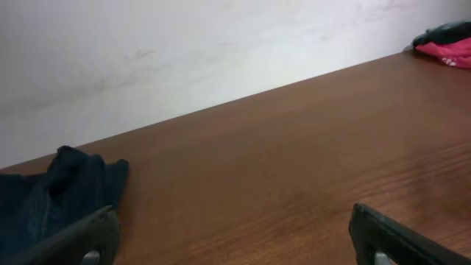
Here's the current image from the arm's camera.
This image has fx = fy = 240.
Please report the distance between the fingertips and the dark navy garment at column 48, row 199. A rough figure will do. 0.28 m
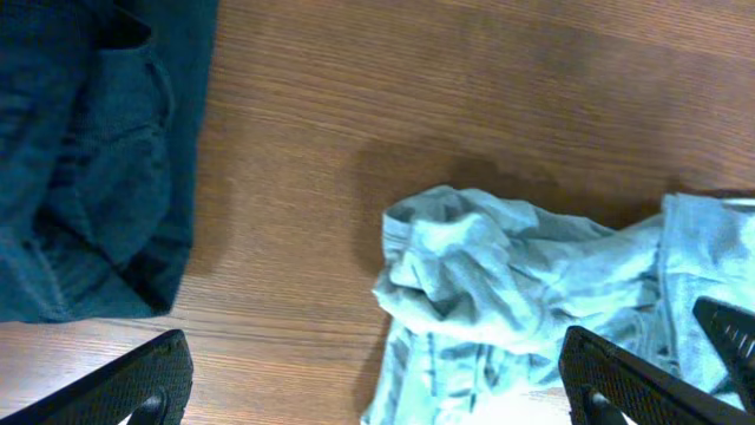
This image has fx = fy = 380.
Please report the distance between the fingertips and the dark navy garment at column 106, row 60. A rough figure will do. 0.20 m
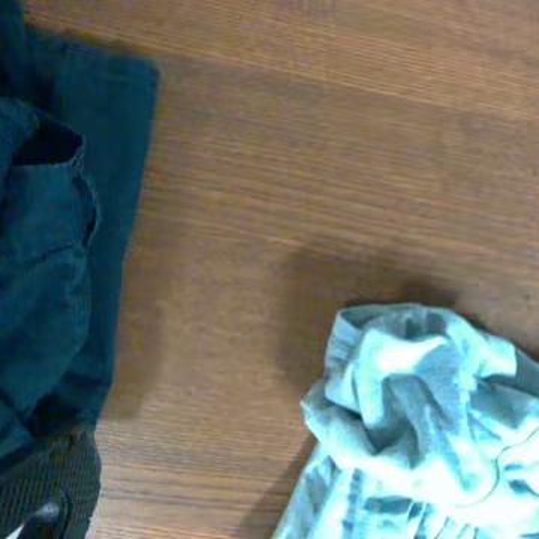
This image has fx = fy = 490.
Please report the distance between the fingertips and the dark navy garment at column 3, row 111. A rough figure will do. 0.21 m
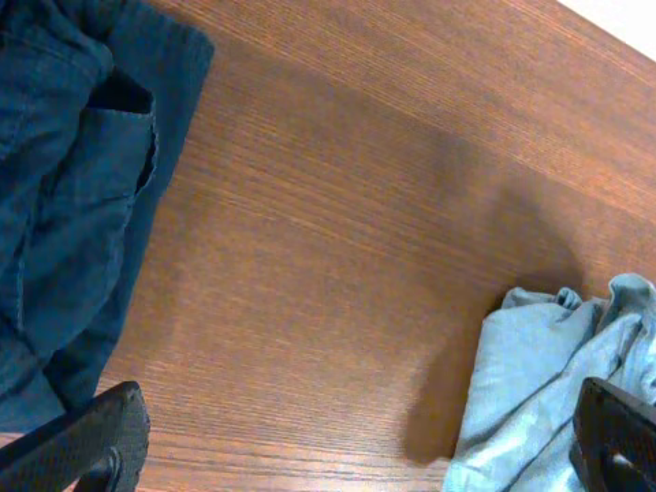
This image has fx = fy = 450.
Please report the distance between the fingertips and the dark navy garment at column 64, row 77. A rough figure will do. 0.18 m
